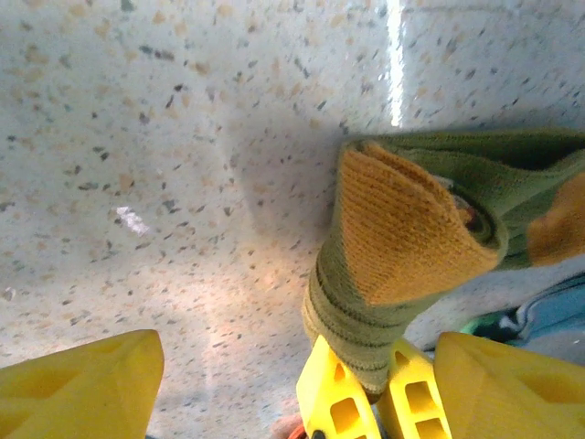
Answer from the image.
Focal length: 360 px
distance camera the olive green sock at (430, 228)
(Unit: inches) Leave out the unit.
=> 3.5
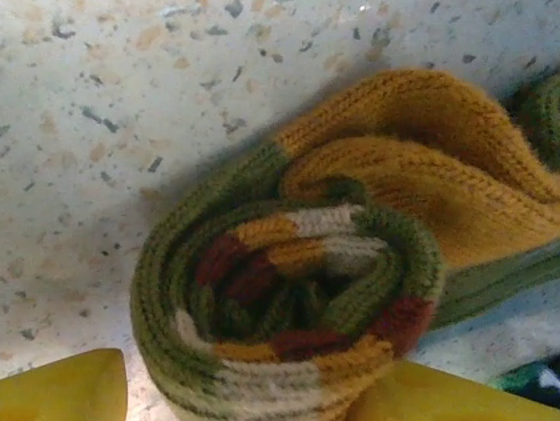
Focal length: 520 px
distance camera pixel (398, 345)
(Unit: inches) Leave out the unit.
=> 3.0
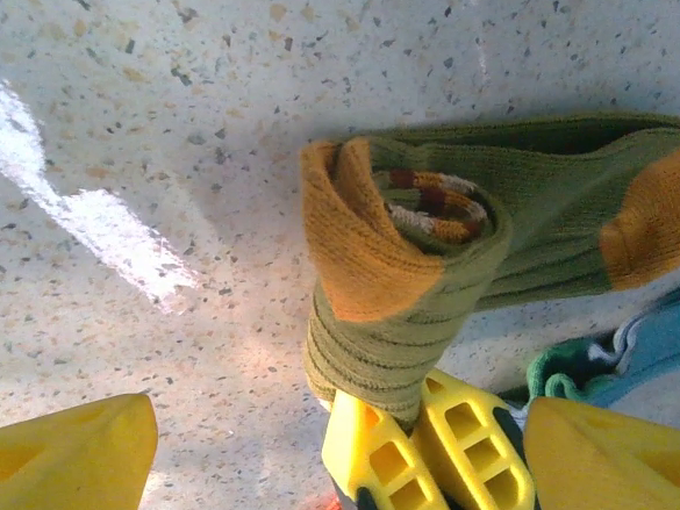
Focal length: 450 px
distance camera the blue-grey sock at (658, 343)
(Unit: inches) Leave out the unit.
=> 10.2
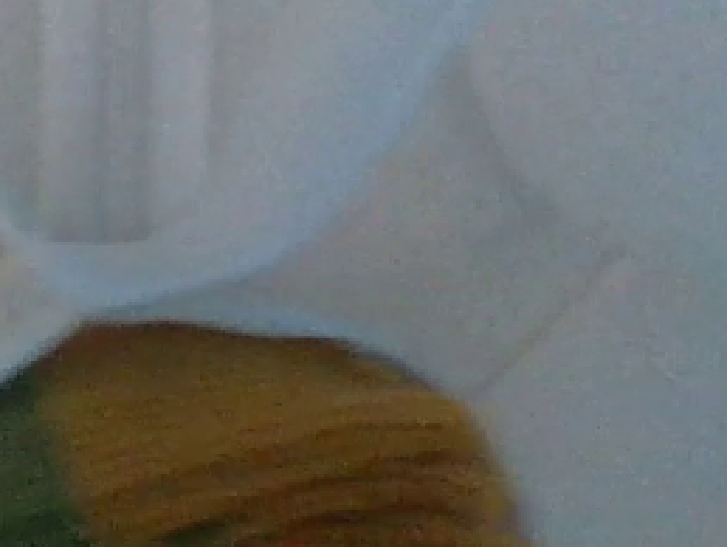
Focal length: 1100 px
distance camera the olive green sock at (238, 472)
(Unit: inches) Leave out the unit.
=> 3.5
